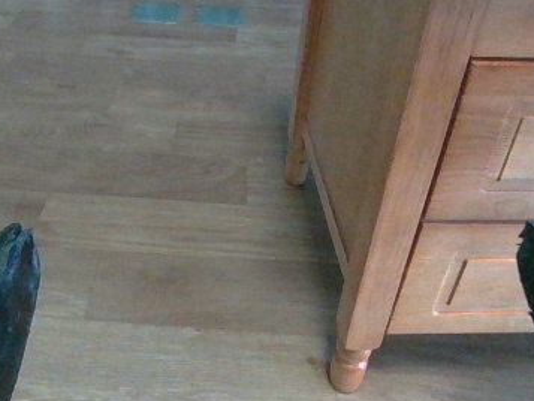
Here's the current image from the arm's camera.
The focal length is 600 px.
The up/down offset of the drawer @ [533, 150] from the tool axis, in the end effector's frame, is 7.2 inches down.
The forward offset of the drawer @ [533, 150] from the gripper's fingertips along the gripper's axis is 12.5 inches.
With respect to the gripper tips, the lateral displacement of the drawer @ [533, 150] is 9.5 inches to the right.
